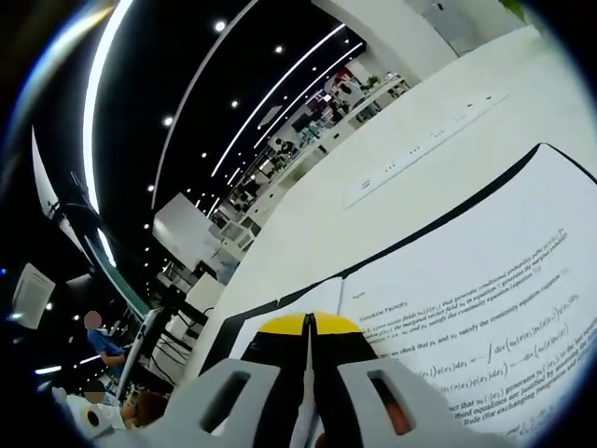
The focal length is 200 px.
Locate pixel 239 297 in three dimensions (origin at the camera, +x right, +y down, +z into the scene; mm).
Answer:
(-140, 144, 379)

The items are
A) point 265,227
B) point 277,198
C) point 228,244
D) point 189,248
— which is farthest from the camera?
point 189,248

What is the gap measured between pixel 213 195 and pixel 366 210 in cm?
570.7

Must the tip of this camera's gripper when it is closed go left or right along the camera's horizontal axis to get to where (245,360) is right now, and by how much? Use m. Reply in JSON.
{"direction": "left", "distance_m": 0.026}

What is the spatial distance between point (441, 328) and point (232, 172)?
5.836m

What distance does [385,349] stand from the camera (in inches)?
3.27

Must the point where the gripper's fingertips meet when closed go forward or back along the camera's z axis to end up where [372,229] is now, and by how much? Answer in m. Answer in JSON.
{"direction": "forward", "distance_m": 0.066}

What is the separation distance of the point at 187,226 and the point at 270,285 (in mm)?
4581

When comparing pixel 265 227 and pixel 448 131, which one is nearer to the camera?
pixel 448 131

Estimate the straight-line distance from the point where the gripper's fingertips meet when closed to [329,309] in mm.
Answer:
24

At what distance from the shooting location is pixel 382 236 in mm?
169

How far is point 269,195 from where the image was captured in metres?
2.654

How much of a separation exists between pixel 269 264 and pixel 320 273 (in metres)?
0.186

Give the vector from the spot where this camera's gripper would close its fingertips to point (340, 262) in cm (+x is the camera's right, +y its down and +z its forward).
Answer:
(3.1, -2.7, 6.9)

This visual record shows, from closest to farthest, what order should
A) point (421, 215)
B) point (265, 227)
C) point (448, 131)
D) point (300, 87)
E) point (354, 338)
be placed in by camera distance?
point (354, 338) < point (421, 215) < point (448, 131) < point (265, 227) < point (300, 87)

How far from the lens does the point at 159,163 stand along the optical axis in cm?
277.5

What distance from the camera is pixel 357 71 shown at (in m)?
5.086

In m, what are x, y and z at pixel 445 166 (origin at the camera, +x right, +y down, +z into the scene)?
(0.139, -0.062, 0.154)

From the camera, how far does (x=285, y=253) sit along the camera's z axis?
0.342m

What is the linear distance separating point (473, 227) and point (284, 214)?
22.54 inches

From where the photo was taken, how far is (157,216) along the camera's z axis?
145.09 inches

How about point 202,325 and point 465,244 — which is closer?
point 465,244

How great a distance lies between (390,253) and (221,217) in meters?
5.324

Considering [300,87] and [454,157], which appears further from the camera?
[300,87]

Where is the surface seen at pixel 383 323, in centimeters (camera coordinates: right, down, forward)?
(4.4, 5.4, 9.7)

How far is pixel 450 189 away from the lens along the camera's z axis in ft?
0.432

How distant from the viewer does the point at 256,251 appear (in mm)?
555
